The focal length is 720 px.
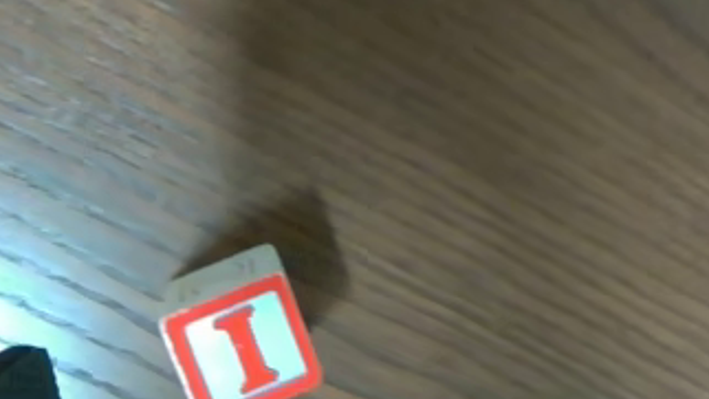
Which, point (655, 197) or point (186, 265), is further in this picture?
point (655, 197)

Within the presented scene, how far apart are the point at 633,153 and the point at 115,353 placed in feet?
0.52

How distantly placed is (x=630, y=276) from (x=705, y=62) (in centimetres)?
7.1

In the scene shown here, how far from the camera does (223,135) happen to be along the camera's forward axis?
0.627ft

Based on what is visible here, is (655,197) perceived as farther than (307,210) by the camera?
Yes

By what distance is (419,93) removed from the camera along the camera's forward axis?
0.20 meters

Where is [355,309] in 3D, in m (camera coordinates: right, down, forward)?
(0.000, 0.031, 0.207)

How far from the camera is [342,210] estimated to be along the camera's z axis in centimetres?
20.1

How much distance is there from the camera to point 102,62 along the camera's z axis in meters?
0.18

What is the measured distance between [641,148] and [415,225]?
0.248 feet

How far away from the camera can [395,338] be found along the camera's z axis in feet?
0.69

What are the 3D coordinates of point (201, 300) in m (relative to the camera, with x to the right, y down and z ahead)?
(-0.035, 0.023, 0.168)

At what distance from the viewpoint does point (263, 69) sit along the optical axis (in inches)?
7.49

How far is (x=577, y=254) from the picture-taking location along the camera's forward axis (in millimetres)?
218

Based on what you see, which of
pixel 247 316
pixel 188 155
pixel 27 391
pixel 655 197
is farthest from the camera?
pixel 655 197

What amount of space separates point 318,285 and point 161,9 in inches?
3.35

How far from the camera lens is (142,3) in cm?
18.1

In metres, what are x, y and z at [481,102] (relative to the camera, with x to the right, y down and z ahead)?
(0.037, -0.028, 0.204)

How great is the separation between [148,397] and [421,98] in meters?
0.11

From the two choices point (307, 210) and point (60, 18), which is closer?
point (60, 18)

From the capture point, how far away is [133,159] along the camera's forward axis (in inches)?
7.38

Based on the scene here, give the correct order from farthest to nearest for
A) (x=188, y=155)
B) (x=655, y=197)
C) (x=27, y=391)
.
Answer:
(x=655, y=197) → (x=188, y=155) → (x=27, y=391)
